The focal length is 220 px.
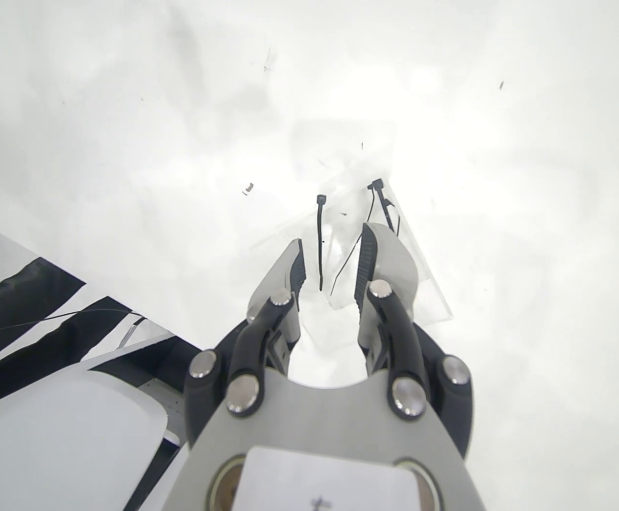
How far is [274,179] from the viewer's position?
0.159m

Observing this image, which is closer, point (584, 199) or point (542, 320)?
point (584, 199)

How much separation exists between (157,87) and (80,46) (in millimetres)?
66

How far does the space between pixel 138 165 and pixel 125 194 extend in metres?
0.034

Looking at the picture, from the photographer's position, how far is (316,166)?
146mm

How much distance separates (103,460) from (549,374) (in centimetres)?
42.0

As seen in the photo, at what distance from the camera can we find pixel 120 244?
0.234m

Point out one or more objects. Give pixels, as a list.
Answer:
- clear plastic stand (423, 289)

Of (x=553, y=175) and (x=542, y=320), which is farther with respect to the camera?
(x=542, y=320)

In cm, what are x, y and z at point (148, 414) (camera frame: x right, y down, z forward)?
(-18.6, 18.4, 28.9)

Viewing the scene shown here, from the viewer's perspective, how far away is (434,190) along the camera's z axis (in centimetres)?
13.1

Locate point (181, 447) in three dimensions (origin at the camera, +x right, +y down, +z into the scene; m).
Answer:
(-0.167, 0.252, 0.326)

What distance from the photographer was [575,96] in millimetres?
93

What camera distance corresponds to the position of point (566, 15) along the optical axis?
8.2 centimetres

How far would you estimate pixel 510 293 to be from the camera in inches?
5.67

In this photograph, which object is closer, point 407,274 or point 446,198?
point 407,274

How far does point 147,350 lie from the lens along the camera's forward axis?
0.486 m

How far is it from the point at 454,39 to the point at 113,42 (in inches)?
8.60
